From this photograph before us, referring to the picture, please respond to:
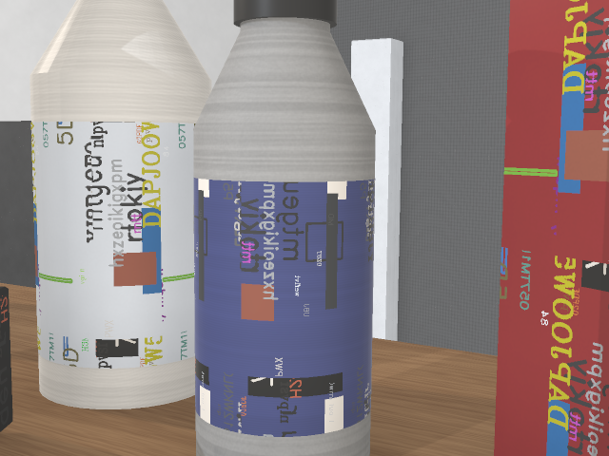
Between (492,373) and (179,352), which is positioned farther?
(492,373)

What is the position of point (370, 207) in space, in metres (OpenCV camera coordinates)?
(0.019, -0.006, 0.222)

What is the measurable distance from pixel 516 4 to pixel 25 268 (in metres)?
1.322

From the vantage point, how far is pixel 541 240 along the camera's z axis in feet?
0.683

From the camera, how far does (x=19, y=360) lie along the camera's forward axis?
0.336m

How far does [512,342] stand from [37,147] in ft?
0.577

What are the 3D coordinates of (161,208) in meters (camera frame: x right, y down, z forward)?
(-0.050, -0.007, 0.274)

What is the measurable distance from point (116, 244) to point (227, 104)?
0.084 metres

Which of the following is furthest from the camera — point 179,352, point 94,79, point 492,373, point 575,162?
point 492,373

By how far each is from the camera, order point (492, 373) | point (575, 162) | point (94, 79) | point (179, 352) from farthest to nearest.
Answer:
point (492, 373)
point (179, 352)
point (94, 79)
point (575, 162)

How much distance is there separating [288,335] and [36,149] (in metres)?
0.129

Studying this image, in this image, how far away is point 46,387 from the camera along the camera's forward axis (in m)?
0.287

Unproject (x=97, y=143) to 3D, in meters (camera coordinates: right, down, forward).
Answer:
(-0.071, -0.029, 0.265)

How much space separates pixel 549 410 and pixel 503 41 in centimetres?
258.7

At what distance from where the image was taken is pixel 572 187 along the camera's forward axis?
199mm

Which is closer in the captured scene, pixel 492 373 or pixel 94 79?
pixel 94 79

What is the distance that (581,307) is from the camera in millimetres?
198

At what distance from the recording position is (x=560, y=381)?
0.673 ft

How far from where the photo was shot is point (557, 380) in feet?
0.677

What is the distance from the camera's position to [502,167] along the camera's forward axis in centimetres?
266.7

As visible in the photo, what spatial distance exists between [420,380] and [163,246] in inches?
4.61

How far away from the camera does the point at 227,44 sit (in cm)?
305.1

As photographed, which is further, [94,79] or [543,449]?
[94,79]
